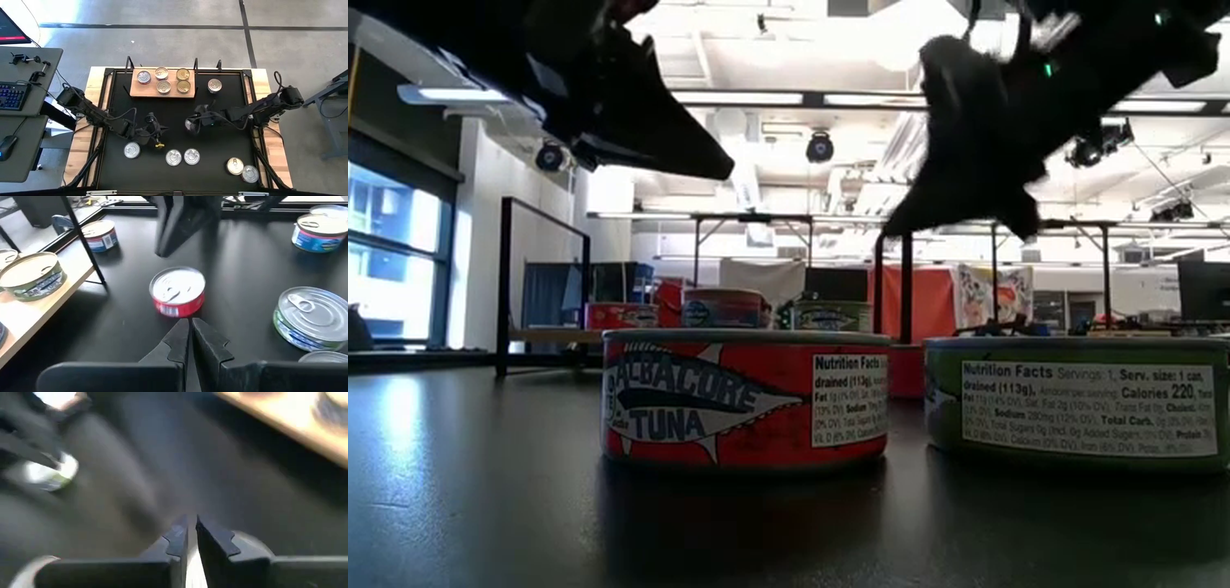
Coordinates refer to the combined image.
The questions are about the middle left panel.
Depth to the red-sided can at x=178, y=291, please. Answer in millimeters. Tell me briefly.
The red-sided can at x=178, y=291 appears at a camera distance of 257 millimeters.
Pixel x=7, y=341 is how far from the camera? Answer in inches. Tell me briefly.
In this image, the depth of pixel x=7, y=341 is roughly 8.7 inches.
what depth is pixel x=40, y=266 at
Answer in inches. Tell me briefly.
The distance between the lens and pixel x=40, y=266 is 10.8 inches.
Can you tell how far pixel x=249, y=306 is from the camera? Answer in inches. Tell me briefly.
Along the camera's viewing axis, pixel x=249, y=306 is 10.8 inches out.
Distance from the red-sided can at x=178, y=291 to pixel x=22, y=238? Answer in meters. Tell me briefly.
Measured in 3D, the distance from pixel x=22, y=238 to the red-sided can at x=178, y=291 is 3.366 meters.
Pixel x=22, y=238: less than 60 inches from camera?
No.
